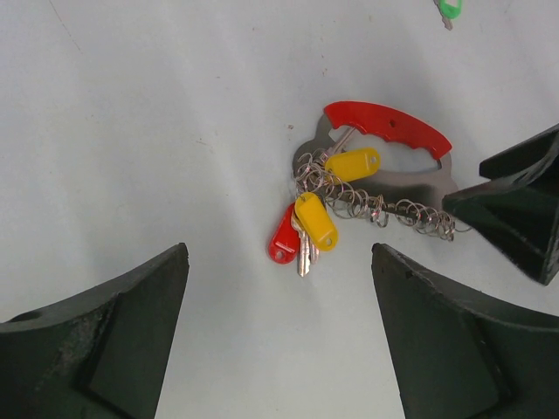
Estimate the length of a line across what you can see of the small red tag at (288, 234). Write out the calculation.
True size ≈ 1.9 cm
Edges: (276, 228), (298, 240)
Size in the image = √((298 − 276)² + (240 − 228)²) = 25 px
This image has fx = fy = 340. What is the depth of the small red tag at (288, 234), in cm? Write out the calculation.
Depth = focal length × true size ÷ size in the image = 340 × 1.9 ÷ 25 = 25.8 cm
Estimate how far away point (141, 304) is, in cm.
10.1
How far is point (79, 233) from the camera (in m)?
0.223
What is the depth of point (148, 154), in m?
0.241
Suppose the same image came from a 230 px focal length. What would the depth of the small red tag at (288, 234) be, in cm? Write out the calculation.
Depth = focal length × true size ÷ size in the image = 230 × 1.9 ÷ 25 = 17.5 cm
